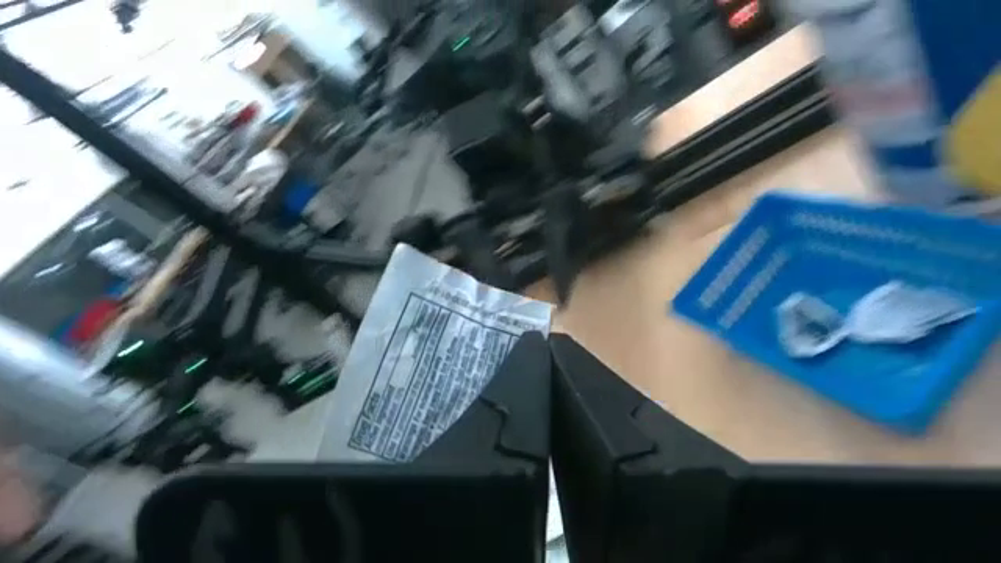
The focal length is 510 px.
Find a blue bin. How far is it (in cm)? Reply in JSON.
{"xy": [821, 247], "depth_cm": 35.0}
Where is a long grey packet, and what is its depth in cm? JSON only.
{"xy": [446, 322], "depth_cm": 13.1}
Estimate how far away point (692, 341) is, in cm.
39.6
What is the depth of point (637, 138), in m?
0.63
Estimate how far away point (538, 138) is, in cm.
34.0
